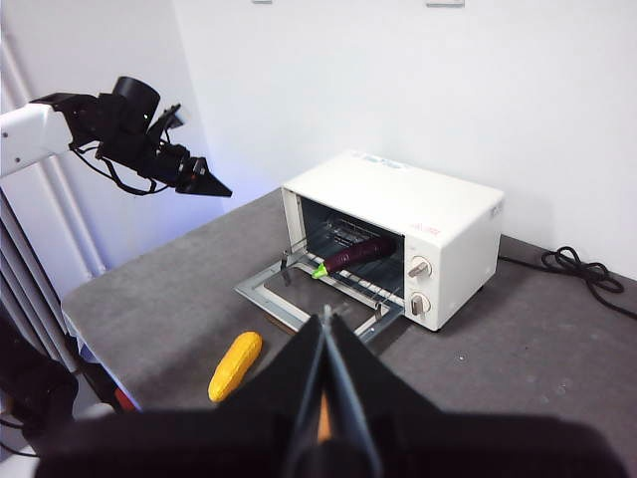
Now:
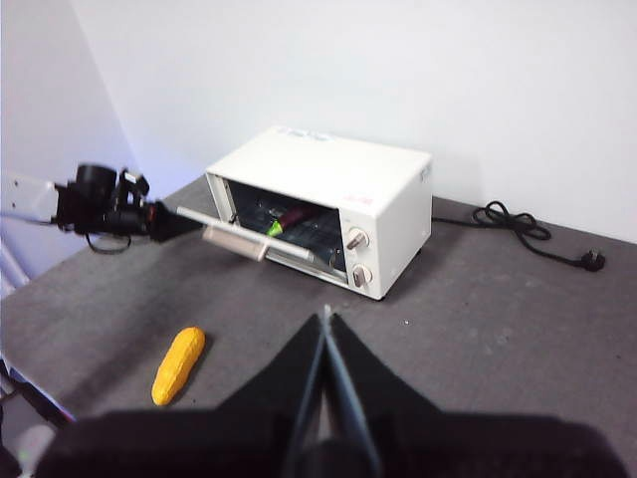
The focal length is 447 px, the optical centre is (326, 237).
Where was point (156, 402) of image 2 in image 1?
[212, 399]
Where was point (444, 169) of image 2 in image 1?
[515, 208]
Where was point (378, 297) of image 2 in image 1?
[434, 328]
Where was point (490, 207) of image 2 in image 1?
[560, 252]
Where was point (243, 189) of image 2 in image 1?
[314, 207]
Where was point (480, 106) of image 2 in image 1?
[560, 149]
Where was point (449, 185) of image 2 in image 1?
[519, 225]
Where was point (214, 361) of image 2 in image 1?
hidden
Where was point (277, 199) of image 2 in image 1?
[344, 220]
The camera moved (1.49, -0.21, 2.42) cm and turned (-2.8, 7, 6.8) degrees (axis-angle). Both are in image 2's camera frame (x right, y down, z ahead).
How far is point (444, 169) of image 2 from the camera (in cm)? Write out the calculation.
Same point in image 1: (515, 208)
Lens distortion: small
With the camera's turn undone = (515, 208) rotated by (2.8, -7, -6.8) degrees = (449, 169)
Parallax in x = 449 - 444 = 5 px, too small to triangulate
Depth: about 96.2 cm
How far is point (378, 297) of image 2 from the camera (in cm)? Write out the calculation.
Same point in image 1: (434, 328)
Lens distortion: small
With the camera's turn undone = (434, 328) rotated by (2.8, -7, -6.8) degrees = (385, 294)
Parallax in x = 385 - 378 = 7 px, too small to triangulate
Depth: about 75.3 cm
